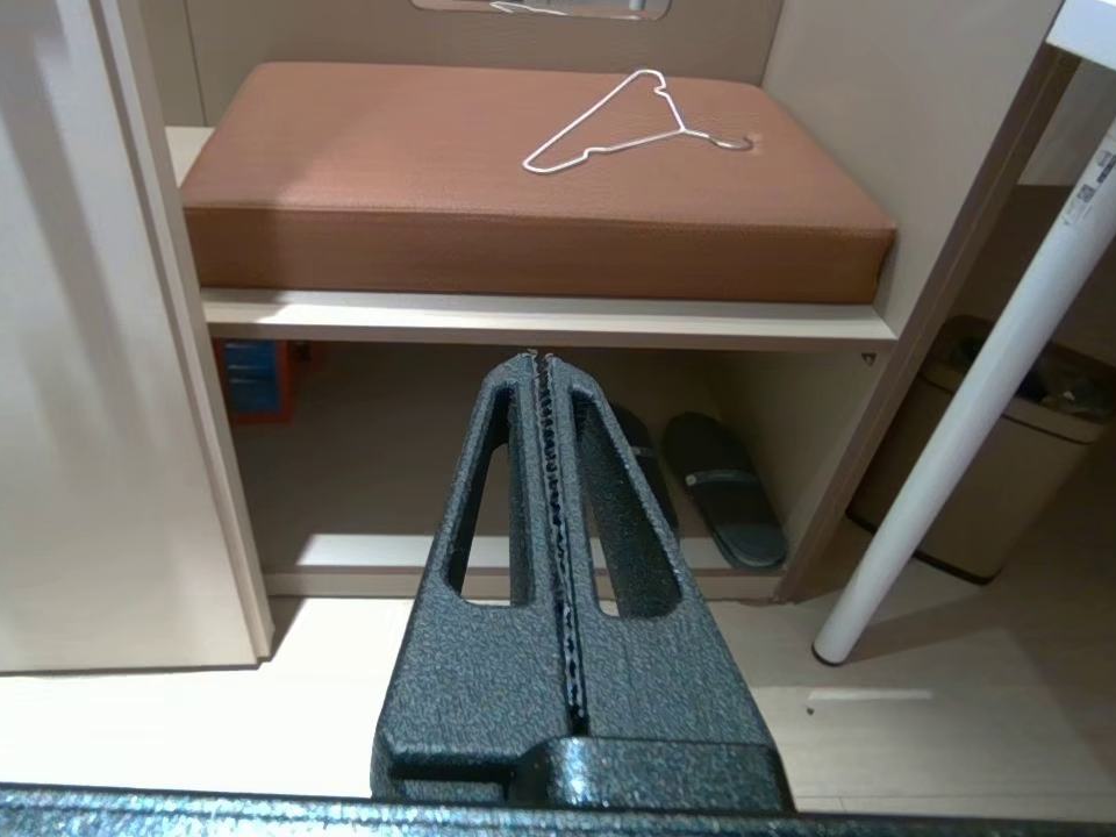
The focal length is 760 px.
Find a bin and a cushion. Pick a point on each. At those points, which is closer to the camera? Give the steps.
Bin: at (1008, 452), depth ≈ 91.3 cm
Cushion: at (438, 199), depth ≈ 70.3 cm
Compare the depths: 70.3 < 91.3
Closer: cushion
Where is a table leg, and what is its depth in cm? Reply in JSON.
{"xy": [1008, 349], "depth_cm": 63.2}
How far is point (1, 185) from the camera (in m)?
0.513
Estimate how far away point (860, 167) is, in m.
0.794
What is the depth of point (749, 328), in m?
0.733
